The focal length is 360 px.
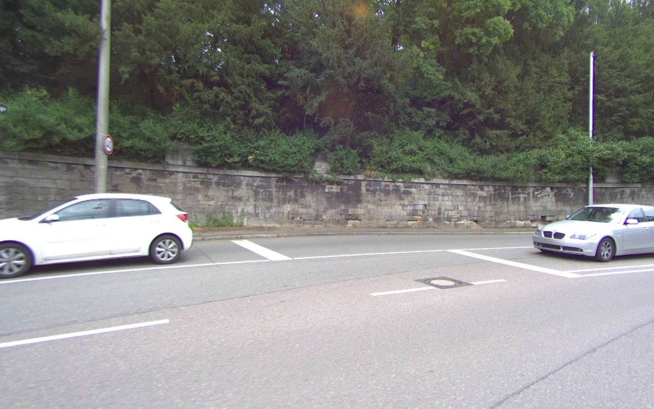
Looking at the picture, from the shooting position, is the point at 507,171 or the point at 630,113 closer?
the point at 507,171

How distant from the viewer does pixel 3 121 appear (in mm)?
10342

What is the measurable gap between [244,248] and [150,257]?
2364mm

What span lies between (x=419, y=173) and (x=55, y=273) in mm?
13860

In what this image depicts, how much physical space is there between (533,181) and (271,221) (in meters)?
13.4

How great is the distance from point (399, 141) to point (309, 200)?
5146 millimetres

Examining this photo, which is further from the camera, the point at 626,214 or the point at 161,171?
the point at 161,171

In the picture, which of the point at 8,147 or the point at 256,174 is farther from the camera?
the point at 256,174

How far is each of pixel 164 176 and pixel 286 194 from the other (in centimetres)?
470

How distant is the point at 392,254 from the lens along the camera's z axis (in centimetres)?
940

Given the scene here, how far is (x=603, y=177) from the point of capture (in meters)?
19.8

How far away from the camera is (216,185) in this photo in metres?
14.3

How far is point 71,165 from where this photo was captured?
1192 cm

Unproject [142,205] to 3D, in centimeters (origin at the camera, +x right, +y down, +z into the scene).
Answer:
(-391, 2, 774)

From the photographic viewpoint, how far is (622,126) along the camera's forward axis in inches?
907

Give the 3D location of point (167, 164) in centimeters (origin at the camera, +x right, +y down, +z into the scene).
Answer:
(-588, -143, 1343)

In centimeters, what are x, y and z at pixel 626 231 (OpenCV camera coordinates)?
(813, 71, 978)

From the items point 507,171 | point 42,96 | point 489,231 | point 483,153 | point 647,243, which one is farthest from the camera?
point 483,153

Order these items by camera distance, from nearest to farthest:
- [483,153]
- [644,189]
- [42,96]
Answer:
1. [42,96]
2. [483,153]
3. [644,189]

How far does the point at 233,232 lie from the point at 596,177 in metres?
19.5

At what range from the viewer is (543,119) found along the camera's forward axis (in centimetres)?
1833

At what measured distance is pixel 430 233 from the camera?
47.3 feet

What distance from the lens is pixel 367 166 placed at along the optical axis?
53.1 feet
